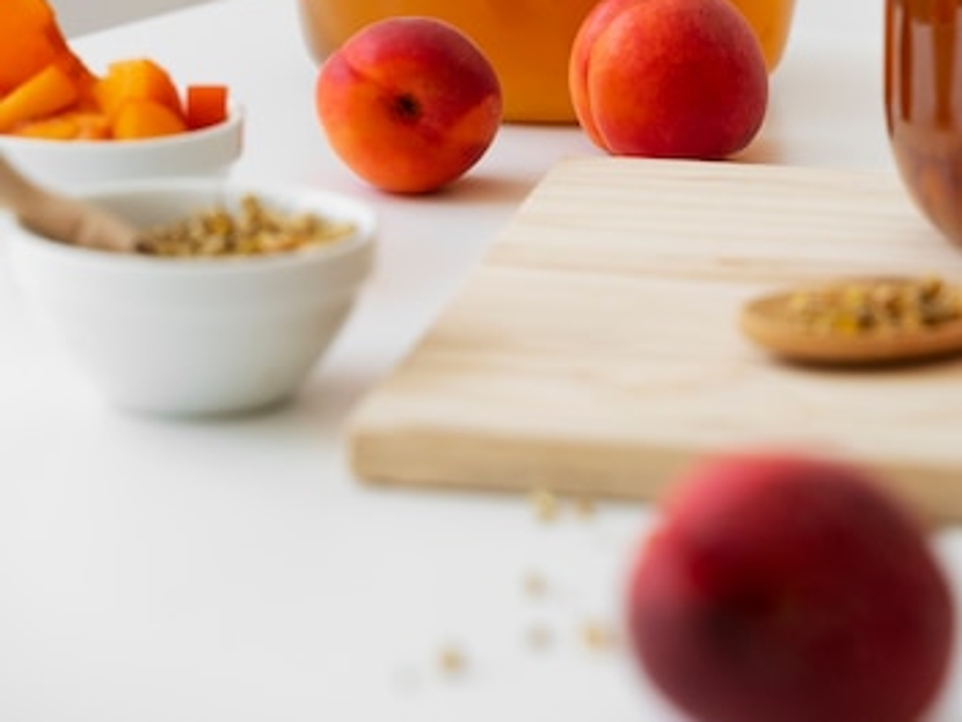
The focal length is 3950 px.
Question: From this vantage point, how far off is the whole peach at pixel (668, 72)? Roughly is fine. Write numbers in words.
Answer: one hundred sixteen centimetres

